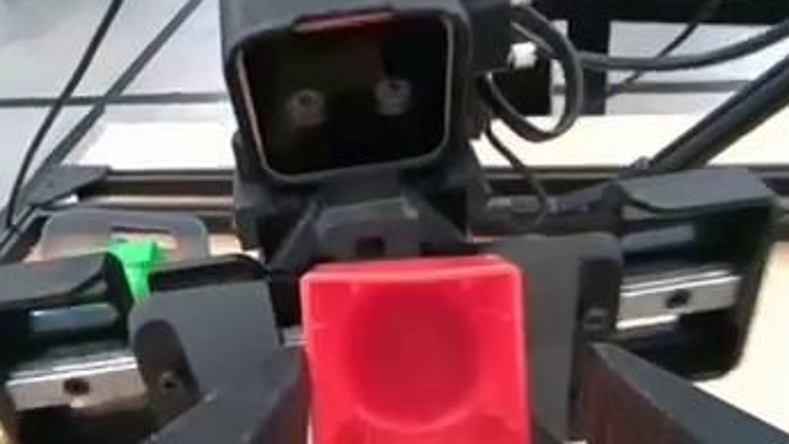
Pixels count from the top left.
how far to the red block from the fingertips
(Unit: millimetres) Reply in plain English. The fingertips are 9 mm from the red block.
